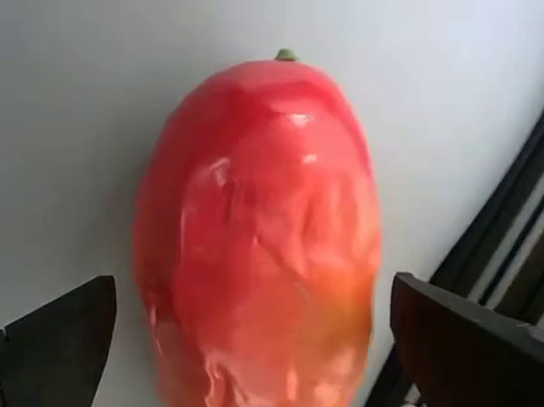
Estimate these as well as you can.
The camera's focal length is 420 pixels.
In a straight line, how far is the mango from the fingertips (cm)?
about 3.0 cm
